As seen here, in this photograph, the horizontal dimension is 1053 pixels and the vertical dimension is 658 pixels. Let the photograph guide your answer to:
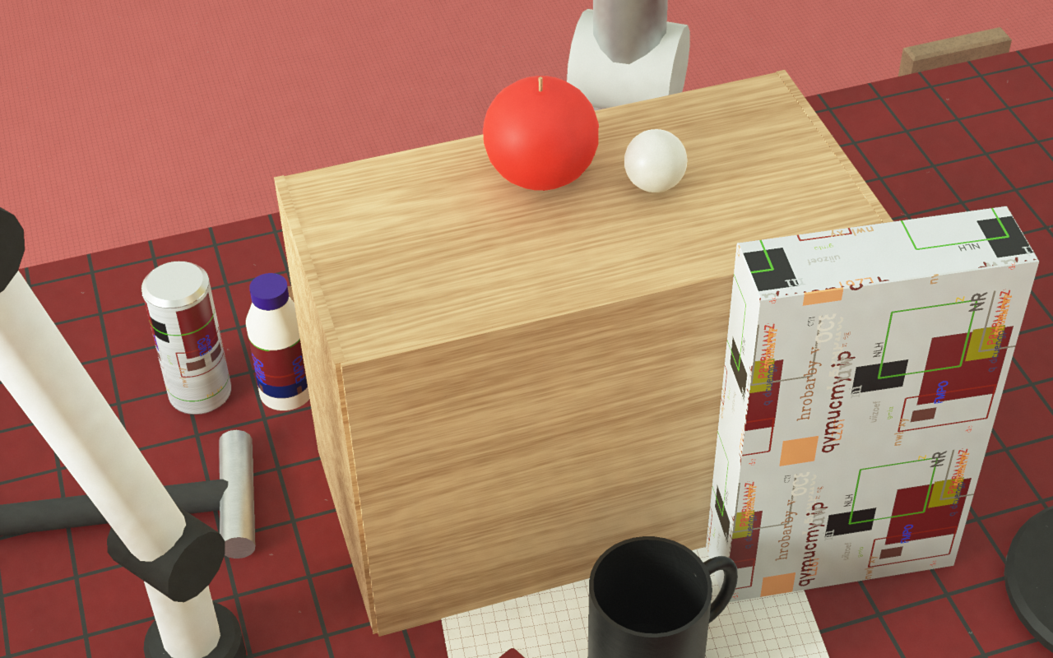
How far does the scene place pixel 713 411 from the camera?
1.171m

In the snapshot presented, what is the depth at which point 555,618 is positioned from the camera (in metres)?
1.240

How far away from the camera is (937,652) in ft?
3.990

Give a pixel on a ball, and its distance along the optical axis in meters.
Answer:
[656,160], 1.105 meters

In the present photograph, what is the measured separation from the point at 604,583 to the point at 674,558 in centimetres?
5.3

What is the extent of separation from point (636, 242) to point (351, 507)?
27.4 cm

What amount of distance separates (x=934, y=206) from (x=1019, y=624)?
0.472m

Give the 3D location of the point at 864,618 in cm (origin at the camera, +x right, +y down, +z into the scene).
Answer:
(25.3, 21.7, 123.8)

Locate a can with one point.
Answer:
(187, 336)

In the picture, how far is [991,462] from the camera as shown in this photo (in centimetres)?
134.2

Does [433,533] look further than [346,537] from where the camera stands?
No

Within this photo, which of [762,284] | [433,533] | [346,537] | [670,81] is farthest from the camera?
[670,81]

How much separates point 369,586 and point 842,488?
1.134ft

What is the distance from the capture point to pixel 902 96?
1.682m

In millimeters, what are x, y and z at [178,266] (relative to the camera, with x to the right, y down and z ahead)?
(-278, -50, 1325)

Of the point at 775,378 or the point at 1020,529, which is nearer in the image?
the point at 775,378

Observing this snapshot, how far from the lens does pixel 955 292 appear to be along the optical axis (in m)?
1.047

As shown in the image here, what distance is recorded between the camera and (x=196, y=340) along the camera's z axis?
1.328 m

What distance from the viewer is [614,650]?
3.697ft
